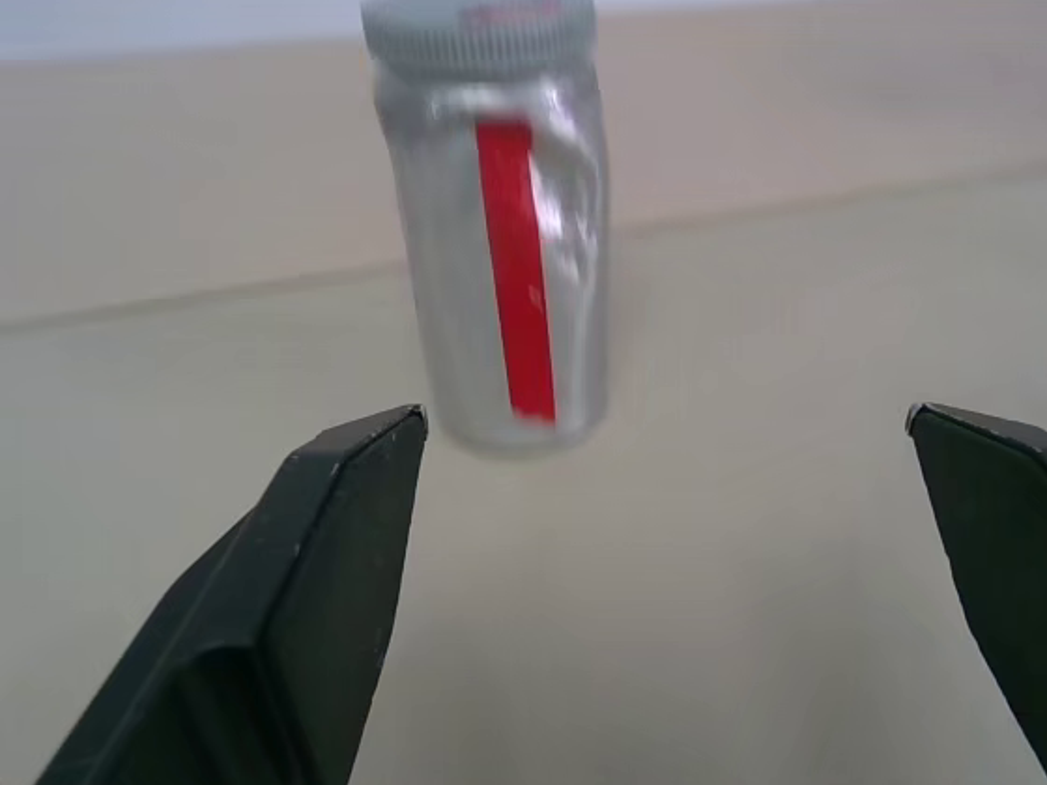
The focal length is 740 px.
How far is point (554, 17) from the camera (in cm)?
15.8
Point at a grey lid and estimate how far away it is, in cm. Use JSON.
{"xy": [483, 28], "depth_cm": 15.2}
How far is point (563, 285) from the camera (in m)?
0.193
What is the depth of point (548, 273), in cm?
18.9
